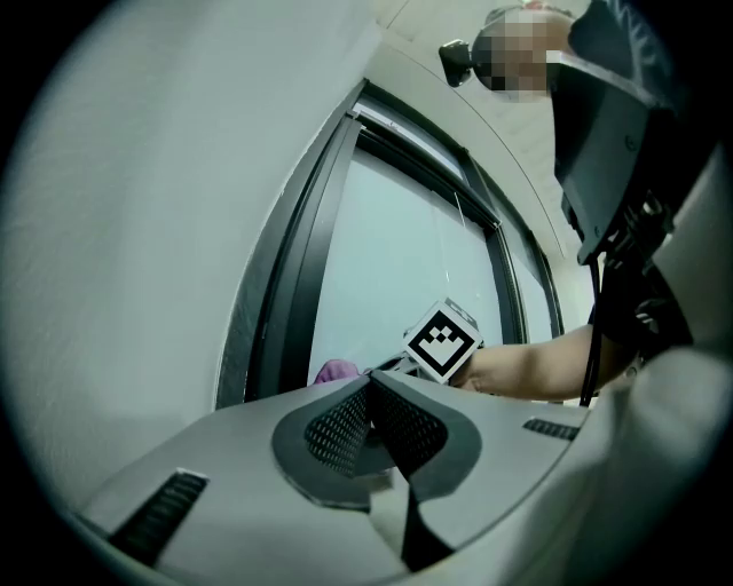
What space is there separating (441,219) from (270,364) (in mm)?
691

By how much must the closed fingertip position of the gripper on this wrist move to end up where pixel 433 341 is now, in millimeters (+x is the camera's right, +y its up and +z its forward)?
(60, 2, 61)

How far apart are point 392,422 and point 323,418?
0.042m

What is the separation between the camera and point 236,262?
194 millimetres

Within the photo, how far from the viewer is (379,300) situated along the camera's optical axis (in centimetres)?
36.7

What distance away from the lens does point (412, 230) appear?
49.7cm

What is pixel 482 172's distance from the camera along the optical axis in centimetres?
120.9

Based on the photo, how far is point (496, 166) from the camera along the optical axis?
116.7cm

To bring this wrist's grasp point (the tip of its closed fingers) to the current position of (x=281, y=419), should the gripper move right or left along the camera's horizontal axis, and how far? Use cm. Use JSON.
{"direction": "left", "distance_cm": 4.3}

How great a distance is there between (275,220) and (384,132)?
0.518 metres

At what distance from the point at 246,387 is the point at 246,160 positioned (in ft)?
1.213

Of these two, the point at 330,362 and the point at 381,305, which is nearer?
the point at 330,362

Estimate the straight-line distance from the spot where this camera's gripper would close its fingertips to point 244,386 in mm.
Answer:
145

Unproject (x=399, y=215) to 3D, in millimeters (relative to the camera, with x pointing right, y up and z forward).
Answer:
(93, 231, 486)

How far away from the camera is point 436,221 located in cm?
58.4

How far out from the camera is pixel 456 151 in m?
1.083

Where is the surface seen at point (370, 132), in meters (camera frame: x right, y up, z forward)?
(0.008, 0.518, 0.436)

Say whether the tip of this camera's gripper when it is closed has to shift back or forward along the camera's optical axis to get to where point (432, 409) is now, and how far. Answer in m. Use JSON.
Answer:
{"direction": "back", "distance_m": 0.046}

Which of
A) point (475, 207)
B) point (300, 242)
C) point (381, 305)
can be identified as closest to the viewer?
point (300, 242)

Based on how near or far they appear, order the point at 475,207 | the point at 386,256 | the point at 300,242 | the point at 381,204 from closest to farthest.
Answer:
the point at 300,242, the point at 386,256, the point at 381,204, the point at 475,207

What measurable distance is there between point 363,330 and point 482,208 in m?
0.800

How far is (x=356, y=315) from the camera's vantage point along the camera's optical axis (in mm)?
331

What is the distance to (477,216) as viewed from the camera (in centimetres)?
71.8

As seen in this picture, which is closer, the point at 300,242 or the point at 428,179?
the point at 300,242

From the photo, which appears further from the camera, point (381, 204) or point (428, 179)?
point (428, 179)

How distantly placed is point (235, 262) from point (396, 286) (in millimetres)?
321

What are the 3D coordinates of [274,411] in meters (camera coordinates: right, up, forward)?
(-0.041, -0.052, 0.062)
